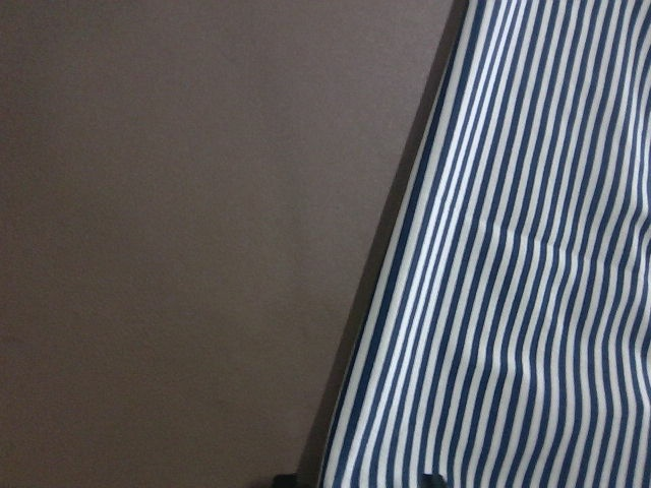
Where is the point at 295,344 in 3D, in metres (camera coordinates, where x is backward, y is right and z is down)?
(-0.154, -0.010, 0.032)

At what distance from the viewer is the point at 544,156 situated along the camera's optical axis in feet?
0.600

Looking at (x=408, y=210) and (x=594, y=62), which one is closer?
(x=408, y=210)

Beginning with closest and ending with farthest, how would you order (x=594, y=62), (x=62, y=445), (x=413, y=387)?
1. (x=62, y=445)
2. (x=413, y=387)
3. (x=594, y=62)

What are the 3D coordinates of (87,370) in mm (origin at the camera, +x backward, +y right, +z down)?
(-138, -70, 36)

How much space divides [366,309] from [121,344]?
0.078 meters

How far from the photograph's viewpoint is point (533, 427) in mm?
168

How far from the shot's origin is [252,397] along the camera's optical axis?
150 mm

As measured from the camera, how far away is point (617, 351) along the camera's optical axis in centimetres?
18.3

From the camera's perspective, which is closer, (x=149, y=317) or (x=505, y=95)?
(x=149, y=317)

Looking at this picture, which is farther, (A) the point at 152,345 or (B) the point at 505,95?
(B) the point at 505,95

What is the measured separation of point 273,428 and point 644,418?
0.139m

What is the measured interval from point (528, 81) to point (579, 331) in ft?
0.323

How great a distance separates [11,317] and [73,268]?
0.070 feet

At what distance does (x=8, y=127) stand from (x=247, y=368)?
100mm

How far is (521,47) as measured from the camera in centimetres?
18.3

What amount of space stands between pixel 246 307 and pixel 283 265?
0.70 inches

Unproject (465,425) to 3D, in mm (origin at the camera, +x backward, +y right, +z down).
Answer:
(-164, 48, 62)

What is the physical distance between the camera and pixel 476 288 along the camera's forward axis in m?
0.171

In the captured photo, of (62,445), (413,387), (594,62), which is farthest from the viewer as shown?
(594,62)

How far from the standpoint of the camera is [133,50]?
14.5 cm

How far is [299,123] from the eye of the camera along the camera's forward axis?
0.523 feet

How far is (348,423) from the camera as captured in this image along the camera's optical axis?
0.153 meters
